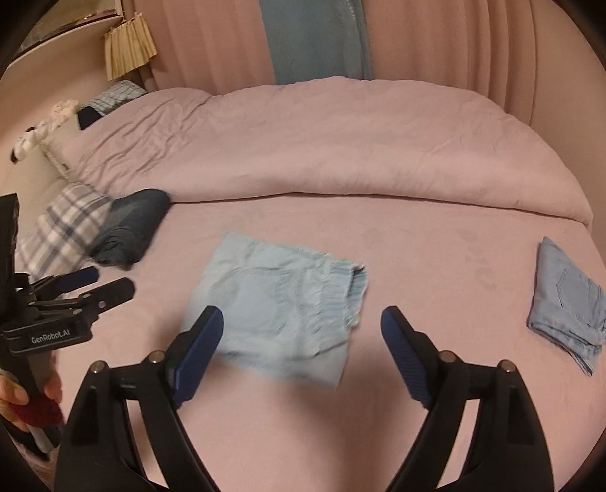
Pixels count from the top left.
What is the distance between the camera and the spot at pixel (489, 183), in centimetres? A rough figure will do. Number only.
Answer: 34
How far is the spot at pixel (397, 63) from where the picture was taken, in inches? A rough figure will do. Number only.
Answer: 30
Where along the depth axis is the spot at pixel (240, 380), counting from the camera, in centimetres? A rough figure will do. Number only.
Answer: 25
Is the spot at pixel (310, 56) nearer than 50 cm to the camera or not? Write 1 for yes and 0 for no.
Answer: 0
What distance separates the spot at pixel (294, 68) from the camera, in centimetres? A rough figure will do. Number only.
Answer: 90
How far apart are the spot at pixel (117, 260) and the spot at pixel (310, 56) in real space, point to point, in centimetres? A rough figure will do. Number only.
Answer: 112
